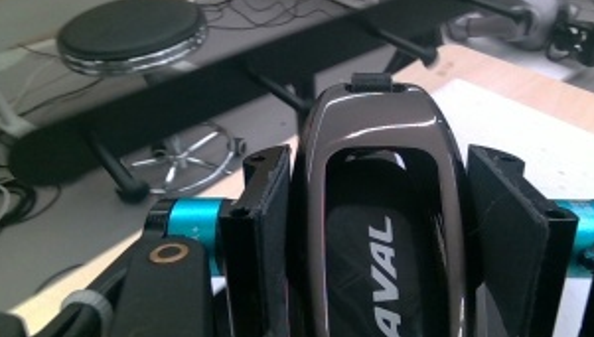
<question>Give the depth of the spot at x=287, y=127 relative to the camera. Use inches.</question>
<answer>59.3 in</answer>
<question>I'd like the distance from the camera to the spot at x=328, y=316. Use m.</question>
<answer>0.087 m</answer>
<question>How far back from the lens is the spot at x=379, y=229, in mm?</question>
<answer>94 mm</answer>
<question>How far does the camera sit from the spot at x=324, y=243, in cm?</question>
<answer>9.3 cm</answer>
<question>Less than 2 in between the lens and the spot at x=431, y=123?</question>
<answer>no</answer>
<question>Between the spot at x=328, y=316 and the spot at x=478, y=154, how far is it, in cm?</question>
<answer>5.1 cm</answer>
